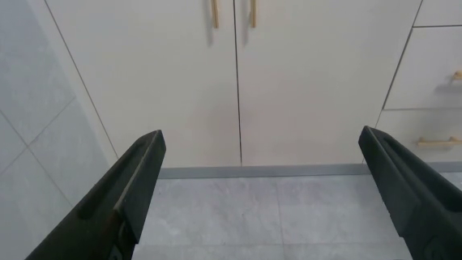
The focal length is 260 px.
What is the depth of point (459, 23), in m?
0.580
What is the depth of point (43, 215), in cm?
57.2
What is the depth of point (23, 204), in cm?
52.0
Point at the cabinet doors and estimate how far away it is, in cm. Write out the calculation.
Pixel: (241, 81)
Opposite edges: (238, 83), (391, 83)
Size in the image = 391 - 238 = 153 px
Actual size ~ 39.7 cm
Depth = focal length * actual size / size in the image = 260 * 39.7 / 153 = 67.5 cm
